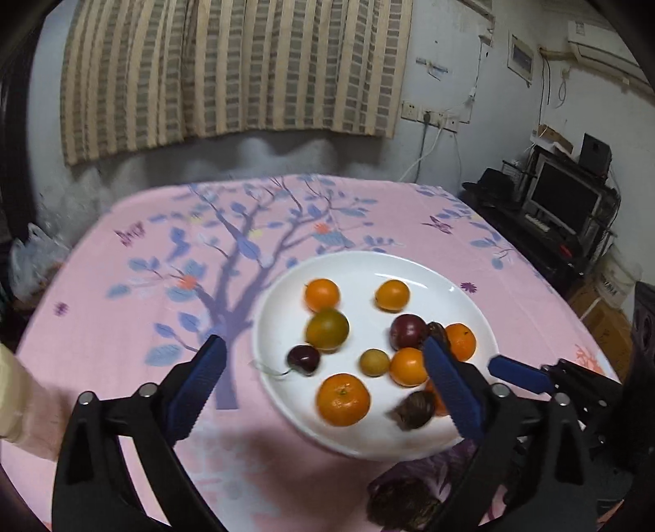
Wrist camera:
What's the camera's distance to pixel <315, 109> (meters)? 0.82 meters
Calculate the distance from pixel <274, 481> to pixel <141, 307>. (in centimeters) 24 centimeters
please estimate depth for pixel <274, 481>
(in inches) 5 inches
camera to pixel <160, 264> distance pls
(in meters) 0.31 meters
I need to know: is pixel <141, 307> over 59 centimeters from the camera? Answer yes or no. no
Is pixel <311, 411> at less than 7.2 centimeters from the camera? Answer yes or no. no
